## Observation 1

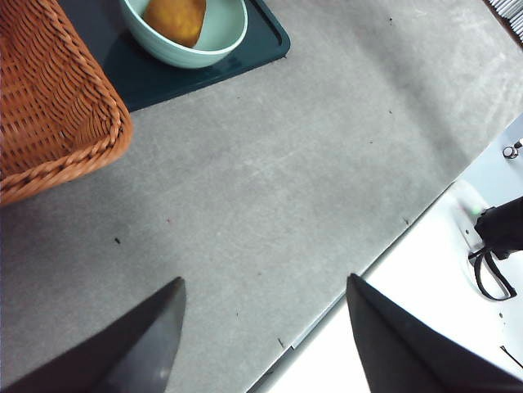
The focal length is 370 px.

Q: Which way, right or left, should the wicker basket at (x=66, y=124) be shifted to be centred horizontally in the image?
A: right
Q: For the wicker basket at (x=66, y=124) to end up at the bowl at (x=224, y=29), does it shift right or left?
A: right
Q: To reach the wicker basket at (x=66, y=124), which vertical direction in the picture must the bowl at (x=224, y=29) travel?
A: down
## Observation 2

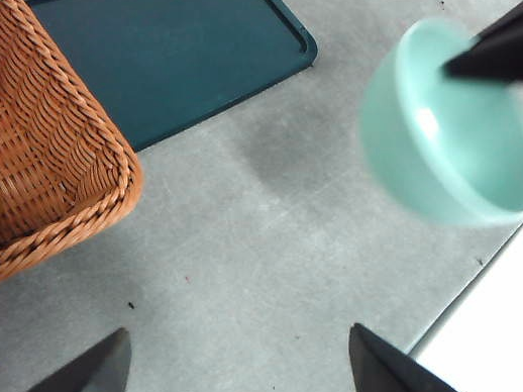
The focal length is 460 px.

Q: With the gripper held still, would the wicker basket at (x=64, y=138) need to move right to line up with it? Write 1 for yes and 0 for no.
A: 1
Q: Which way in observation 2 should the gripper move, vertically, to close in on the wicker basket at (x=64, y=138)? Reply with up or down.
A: up
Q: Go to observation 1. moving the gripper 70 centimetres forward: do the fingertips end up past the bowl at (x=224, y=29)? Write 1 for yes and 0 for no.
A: 1
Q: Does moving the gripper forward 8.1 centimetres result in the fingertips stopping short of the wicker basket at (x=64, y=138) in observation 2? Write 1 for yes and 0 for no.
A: 1
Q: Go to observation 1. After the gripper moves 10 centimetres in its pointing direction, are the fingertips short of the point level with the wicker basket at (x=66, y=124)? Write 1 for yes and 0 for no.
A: 1
